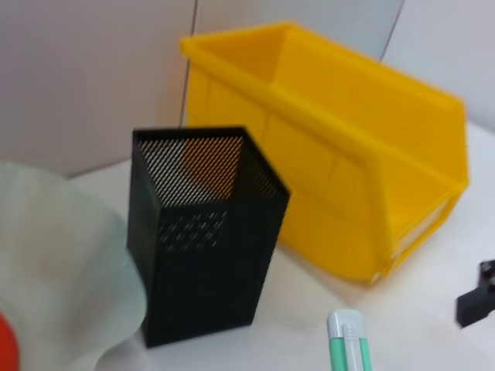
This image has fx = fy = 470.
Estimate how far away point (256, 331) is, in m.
0.310
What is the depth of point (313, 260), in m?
0.365
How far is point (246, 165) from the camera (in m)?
0.298
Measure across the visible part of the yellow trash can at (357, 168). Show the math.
Actual size ~ 23.6 cm
Endpoints: (189, 93), (451, 211)
Apparent size = sqrt((451 - 189)**2 + (211 - 93)**2) = 287 px
